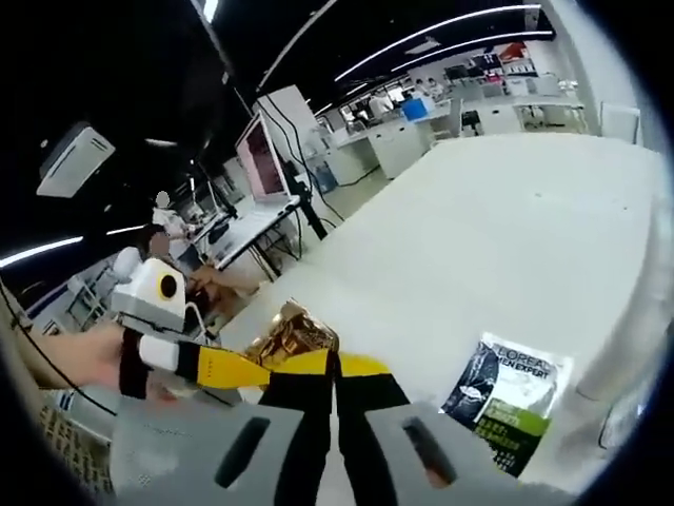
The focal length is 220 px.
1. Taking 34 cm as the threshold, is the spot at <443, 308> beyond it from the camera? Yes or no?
No.
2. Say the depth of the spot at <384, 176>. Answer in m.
Roughly 3.204 m.
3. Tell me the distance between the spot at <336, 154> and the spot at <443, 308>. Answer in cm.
Estimated: 370.4 cm.
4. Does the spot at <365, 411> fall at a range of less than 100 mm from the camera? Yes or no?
Yes.
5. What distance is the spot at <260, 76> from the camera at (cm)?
It's roughly 307.0 cm from the lens.
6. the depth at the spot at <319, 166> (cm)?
Its depth is about 388.3 cm.
